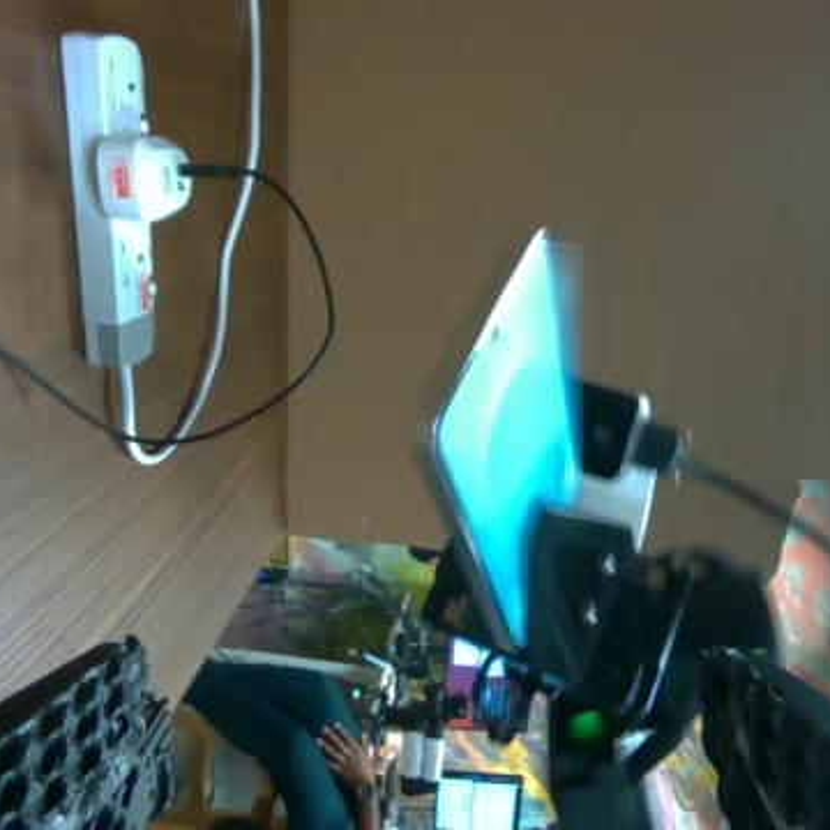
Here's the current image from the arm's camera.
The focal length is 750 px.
Measured from the fingertips, the white adapter is 42 cm away.
